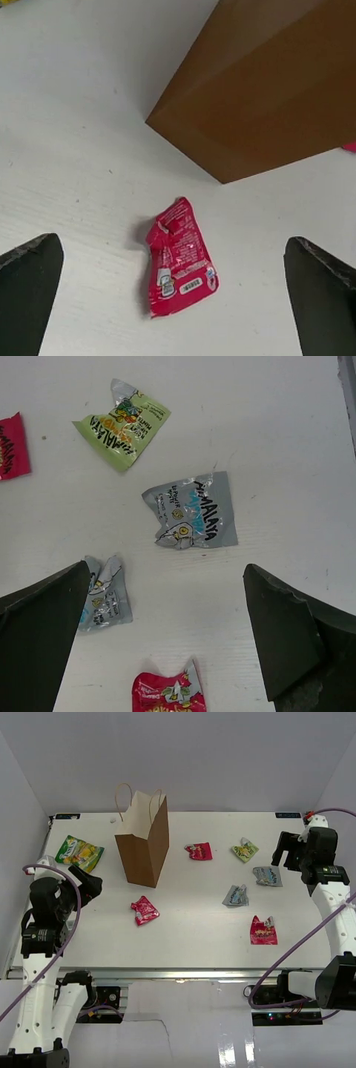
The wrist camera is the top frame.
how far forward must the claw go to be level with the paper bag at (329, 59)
6.2 inches
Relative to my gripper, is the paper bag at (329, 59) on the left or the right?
right
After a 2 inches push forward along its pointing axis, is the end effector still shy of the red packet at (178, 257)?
yes
